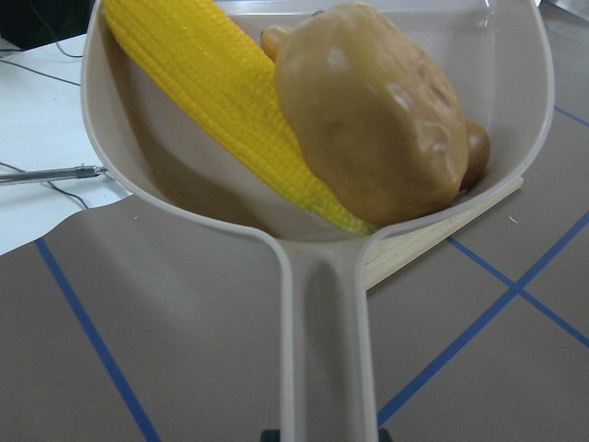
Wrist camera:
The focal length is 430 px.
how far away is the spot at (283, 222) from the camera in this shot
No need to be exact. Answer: 18 cm.
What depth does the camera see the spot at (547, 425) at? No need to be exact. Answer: 39 cm.
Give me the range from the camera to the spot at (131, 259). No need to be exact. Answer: 49 cm.
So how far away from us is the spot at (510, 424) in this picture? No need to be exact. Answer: 39 cm.
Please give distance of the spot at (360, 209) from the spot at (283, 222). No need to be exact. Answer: 4 cm.
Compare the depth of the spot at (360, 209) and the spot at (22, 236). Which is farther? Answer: The spot at (22, 236).
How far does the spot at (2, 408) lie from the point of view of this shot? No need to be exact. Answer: 38 cm.
